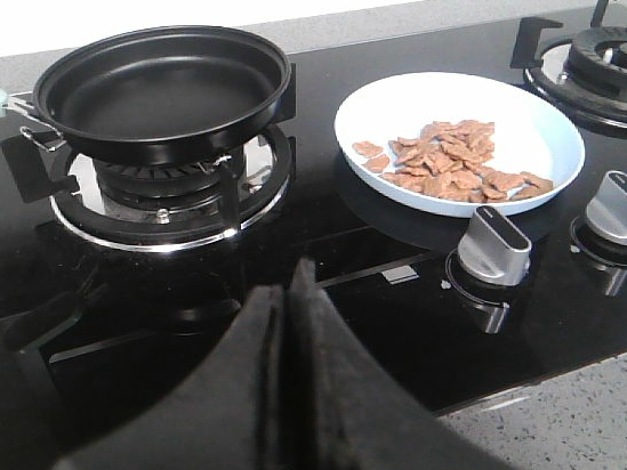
depth to the surface at column 274, row 289: 11.1 centimetres
camera-to-surface at column 393, row 259 distance: 36.4 centimetres
the surface at column 461, row 183 / the surface at column 141, row 345 distance: 23.7 centimetres
the surface at column 461, row 183/the surface at column 168, row 372 closer to camera: the surface at column 168, row 372
camera range to the surface at column 141, row 345: 31.3 centimetres
the surface at column 255, row 47 camera range: 40.5 centimetres
the surface at column 609, row 387 z distance from camera: 30.2 centimetres
line length the surface at column 168, row 372 to the surface at column 255, row 47: 23.7 centimetres
